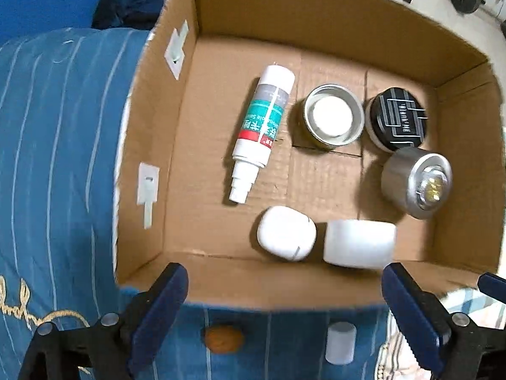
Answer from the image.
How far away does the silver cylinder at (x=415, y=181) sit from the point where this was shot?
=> Roughly 22.0 centimeters
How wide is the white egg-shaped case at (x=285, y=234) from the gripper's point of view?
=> Roughly 5.5 centimeters
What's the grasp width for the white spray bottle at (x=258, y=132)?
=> Roughly 3.2 centimeters
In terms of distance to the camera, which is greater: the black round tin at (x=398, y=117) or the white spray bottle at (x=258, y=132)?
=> The black round tin
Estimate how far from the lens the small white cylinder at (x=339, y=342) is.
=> Roughly 24.5 centimeters
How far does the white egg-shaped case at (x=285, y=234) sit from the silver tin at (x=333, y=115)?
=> Roughly 12.5 centimeters
